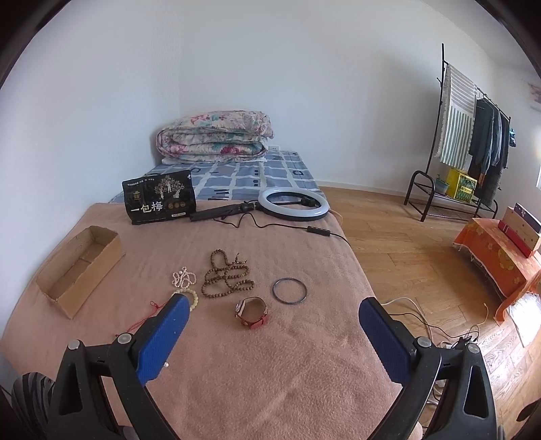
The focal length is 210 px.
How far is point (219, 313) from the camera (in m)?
0.358
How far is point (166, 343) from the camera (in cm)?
7.9
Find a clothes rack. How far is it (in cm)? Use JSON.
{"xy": [429, 190], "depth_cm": 143.7}
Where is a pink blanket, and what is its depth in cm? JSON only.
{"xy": [307, 375], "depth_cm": 26.9}
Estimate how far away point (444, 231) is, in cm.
136.6
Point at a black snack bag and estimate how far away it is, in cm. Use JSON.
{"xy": [153, 197], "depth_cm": 57.0}
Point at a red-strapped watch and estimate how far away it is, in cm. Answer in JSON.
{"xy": [252, 321], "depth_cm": 35.1}
